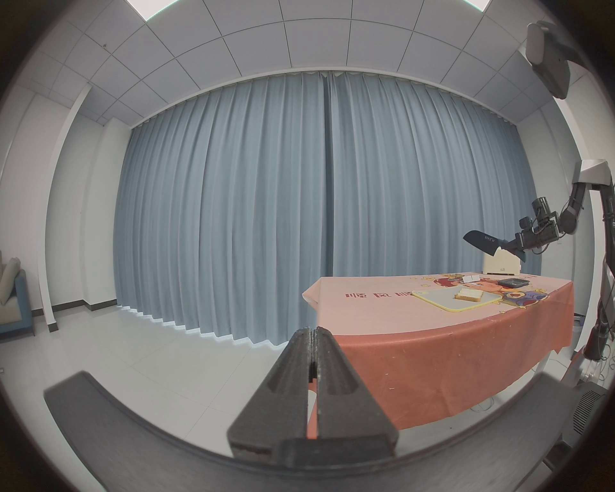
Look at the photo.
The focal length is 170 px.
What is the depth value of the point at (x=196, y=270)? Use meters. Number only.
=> 1.426
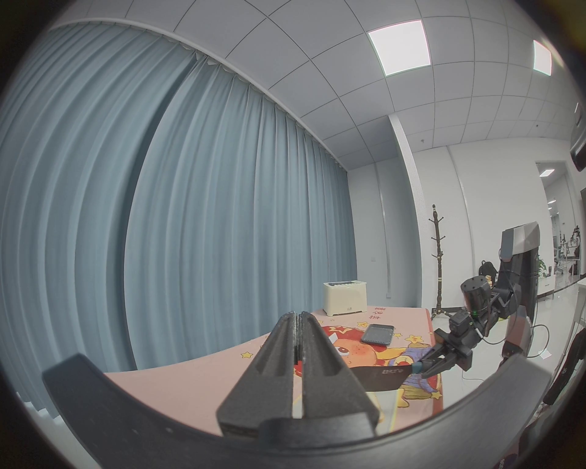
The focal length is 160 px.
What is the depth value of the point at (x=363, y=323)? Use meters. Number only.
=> 0.624
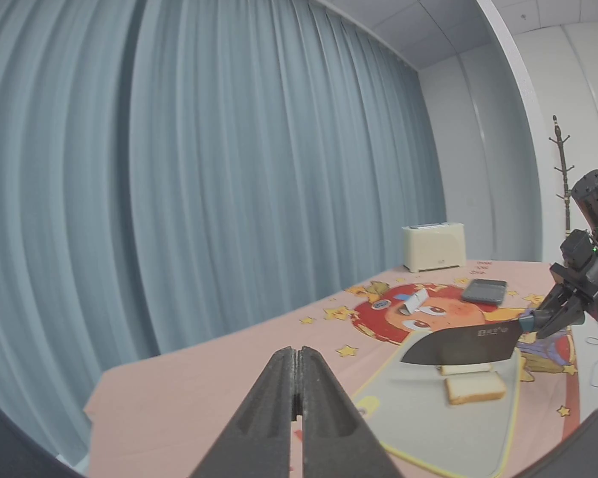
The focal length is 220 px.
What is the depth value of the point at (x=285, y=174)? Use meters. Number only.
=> 1.173
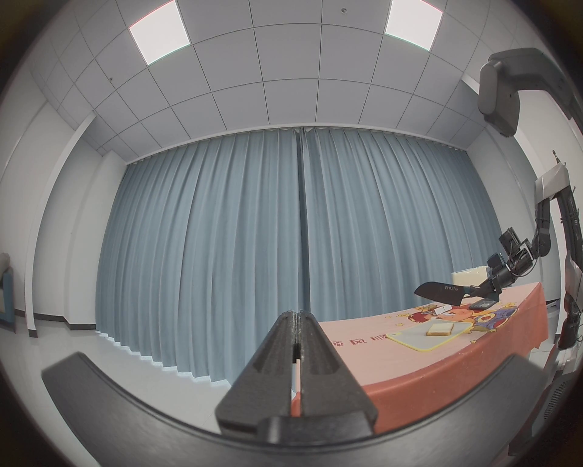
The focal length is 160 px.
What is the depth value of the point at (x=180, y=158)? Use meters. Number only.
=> 1.848
